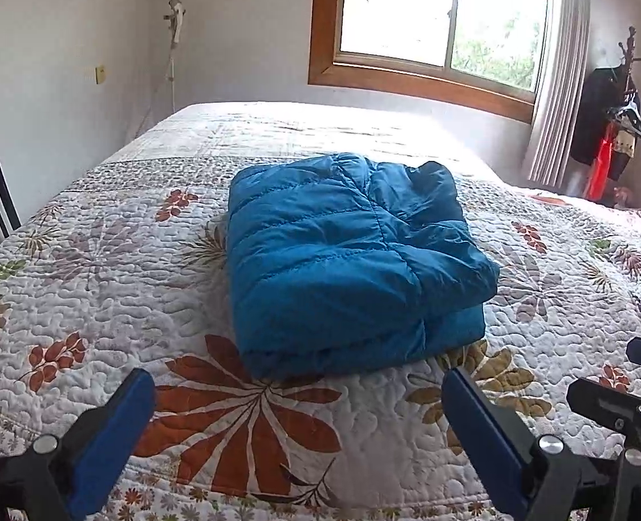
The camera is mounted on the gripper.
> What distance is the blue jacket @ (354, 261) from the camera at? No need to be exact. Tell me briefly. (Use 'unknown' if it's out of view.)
The camera depth at the blue jacket @ (354, 261) is 0.27 meters.
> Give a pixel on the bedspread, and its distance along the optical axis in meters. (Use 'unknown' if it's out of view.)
(80, 273), 0.38 meters
